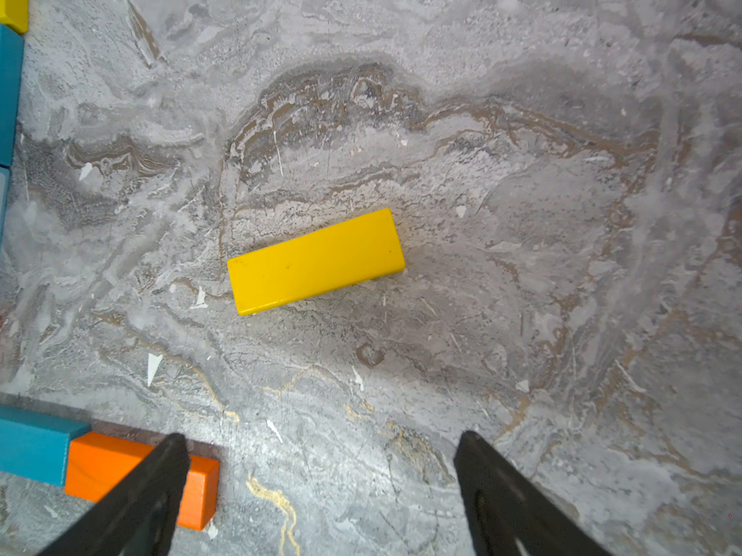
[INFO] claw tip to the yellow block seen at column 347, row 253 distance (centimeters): 8.9
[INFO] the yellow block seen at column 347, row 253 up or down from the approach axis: up
